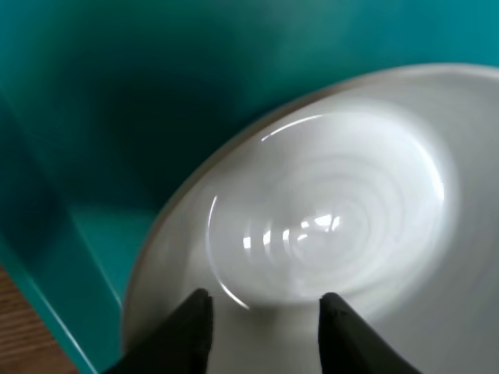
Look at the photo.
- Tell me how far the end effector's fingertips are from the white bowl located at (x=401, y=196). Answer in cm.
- 5.7cm
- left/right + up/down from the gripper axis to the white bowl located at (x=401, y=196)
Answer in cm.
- right by 4.5cm; up by 2.1cm
